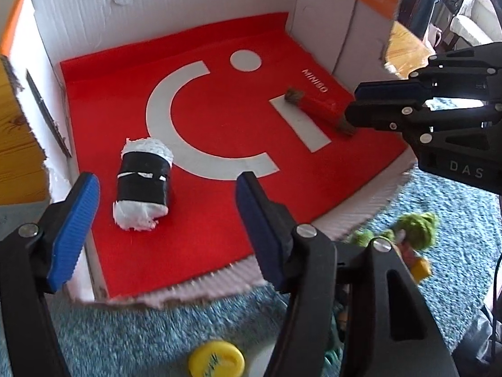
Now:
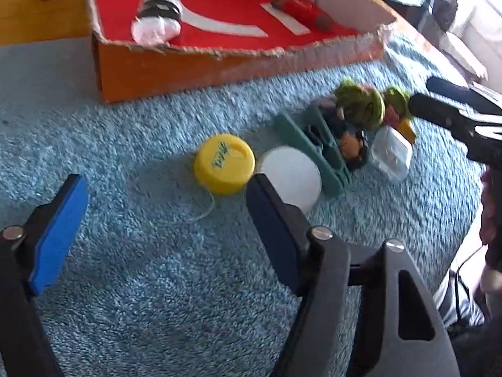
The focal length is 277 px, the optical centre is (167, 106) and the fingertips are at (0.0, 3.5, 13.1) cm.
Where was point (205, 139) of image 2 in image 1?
[199, 340]
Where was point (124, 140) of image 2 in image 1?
[122, 343]
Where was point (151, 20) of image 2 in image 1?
[133, 207]
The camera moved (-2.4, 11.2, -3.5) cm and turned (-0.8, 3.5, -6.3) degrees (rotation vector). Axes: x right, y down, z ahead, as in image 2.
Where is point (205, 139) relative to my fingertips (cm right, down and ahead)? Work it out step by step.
Same point in image 1: (199, 340)
Lens distortion: too large to triangulate
Estimated depth ≈ 14.0 cm
Right of the camera = (x - centre x) × depth / focal length = (205 - 167) × 14.0 / 277 = 1.9 cm
Down from the camera = (y - centre y) × depth / focal length = (139 - 106) × 14.0 / 277 = 1.7 cm
Offset = (right, down, depth) - fingertips = (1.9, 1.7, 14.0) - (0.0, 3.5, 13.1) = (1.9, -1.8, 0.9) cm
Between the fingers? maybe
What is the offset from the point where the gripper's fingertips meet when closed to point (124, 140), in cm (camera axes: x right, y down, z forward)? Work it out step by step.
Same point in image 1: (122, 343)
Lens distortion: too large to triangulate
Estimated depth ≈ 14.9 cm
Right of the camera = (x - centre x) × depth / focal length = (124 - 167) × 14.9 / 277 = -2.3 cm
Down from the camera = (y - centre y) × depth / focal length = (140 - 106) × 14.9 / 277 = 1.8 cm
Offset = (right, down, depth) - fingertips = (-2.3, 1.8, 14.9) - (0.0, 3.5, 13.1) = (-2.3, -1.7, 1.8) cm
Between the fingers? no
